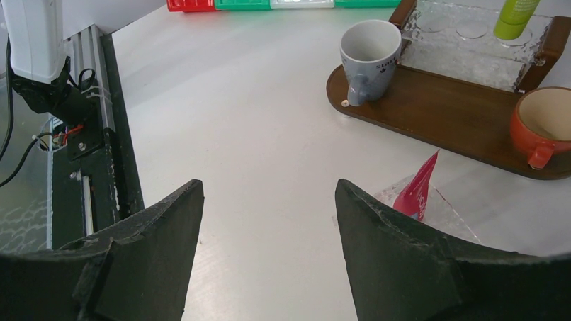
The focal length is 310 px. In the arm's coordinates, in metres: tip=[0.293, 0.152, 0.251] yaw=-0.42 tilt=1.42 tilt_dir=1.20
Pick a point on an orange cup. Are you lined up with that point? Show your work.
Orange cup: pixel (540, 122)
Spot straight below the gripper: (331, 265)
Gap right in the image: about 0.228 m
Gap up in the image: about 0.115 m
Image right, in the arm's axes = (cos(yaw), sin(yaw)) = (cos(-0.42), sin(-0.42)) = (0.913, -0.408)
Image up, in the arm's axes = (-sin(yaw), cos(yaw)) = (0.408, 0.913)
Move = gap right * image right + gap up * image up = 0.228 * (0.913, -0.408) + 0.115 * (0.408, 0.913) = (0.255, 0.012) m
Goal = tip + move = (0.293, 0.152) + (0.255, 0.012) = (0.548, 0.164) m
Distance to move = sqrt(0.255^2 + 0.012^2) = 0.255 m
Lined up (within 0.02 m)? 0.255 >= 0.02, so no
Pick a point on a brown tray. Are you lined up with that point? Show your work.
Brown tray: pixel (450, 112)
Spot straight below the gripper: (331, 265)
Gap right in the image: about 0.167 m
Gap up in the image: about 0.170 m
Image right, in the arm's axes = (cos(yaw), sin(yaw)) = (cos(-0.42), sin(-0.42)) = (0.913, -0.408)
Image up, in the arm's axes = (-sin(yaw), cos(yaw)) = (0.408, 0.913)
Move = gap right * image right + gap up * image up = 0.167 * (0.913, -0.408) + 0.170 * (0.408, 0.913) = (0.222, 0.087) m
Goal = tip + move = (0.293, 0.152) + (0.222, 0.087) = (0.515, 0.239) m
Distance to move = sqrt(0.222^2 + 0.087^2) = 0.238 m
Lined up (within 0.02 m)? 0.238 >= 0.02, so no
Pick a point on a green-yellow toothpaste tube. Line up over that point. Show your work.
Green-yellow toothpaste tube: pixel (517, 7)
Spot straight below the gripper: (331, 265)
Gap right in the image: about 0.237 m
Gap up in the image: about 0.239 m
Image right, in the arm's axes = (cos(yaw), sin(yaw)) = (cos(-0.42), sin(-0.42)) = (0.913, -0.408)
Image up, in the arm's axes = (-sin(yaw), cos(yaw)) = (0.408, 0.913)
Move = gap right * image right + gap up * image up = 0.237 * (0.913, -0.408) + 0.239 * (0.408, 0.913) = (0.314, 0.122) m
Goal = tip + move = (0.293, 0.152) + (0.314, 0.122) = (0.607, 0.274) m
Distance to move = sqrt(0.314^2 + 0.122^2) = 0.337 m
Lined up already (within 0.02 m)? 0.337 >= 0.02, so no
